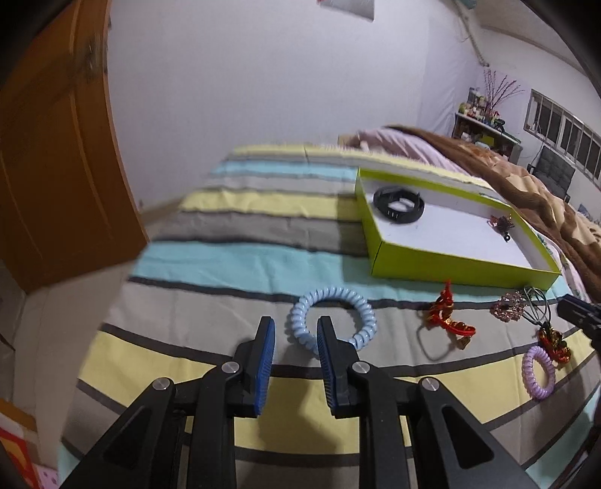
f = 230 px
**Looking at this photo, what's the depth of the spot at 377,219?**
The spot at 377,219 is at a depth of 0.233 m.

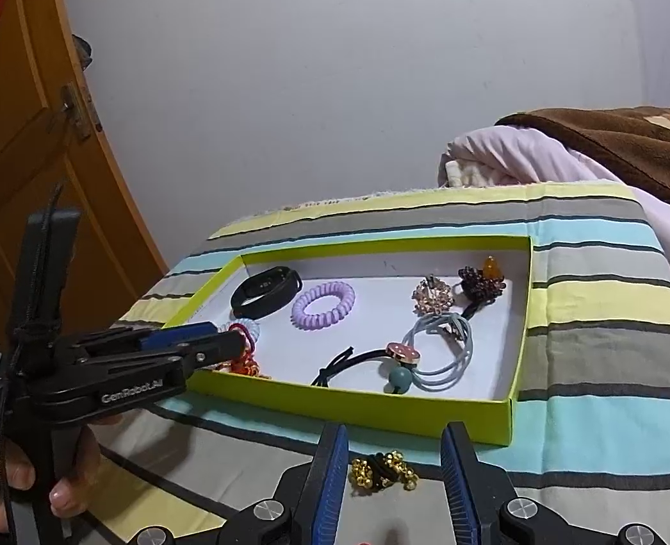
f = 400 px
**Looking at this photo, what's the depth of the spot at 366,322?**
The spot at 366,322 is at a depth of 0.278 m.

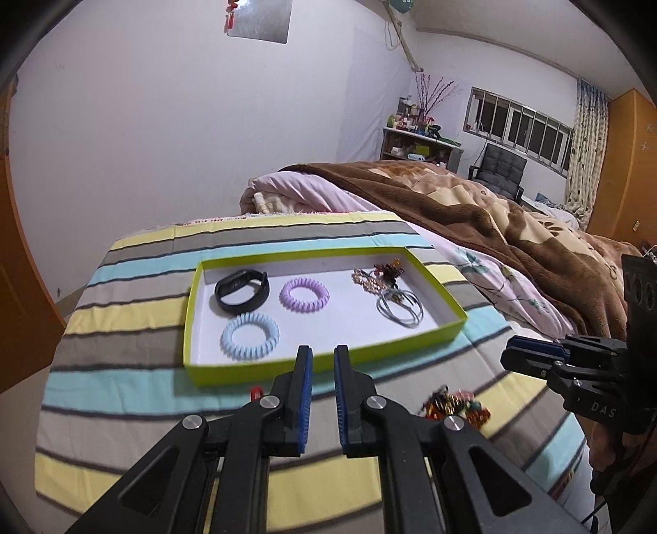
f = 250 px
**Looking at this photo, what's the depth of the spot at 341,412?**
The spot at 341,412 is at a depth of 0.078 m.

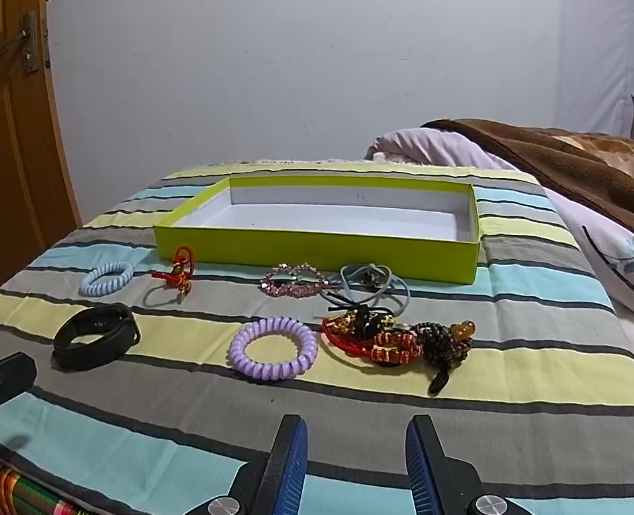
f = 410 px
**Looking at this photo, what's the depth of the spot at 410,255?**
The spot at 410,255 is at a depth of 0.295 m.

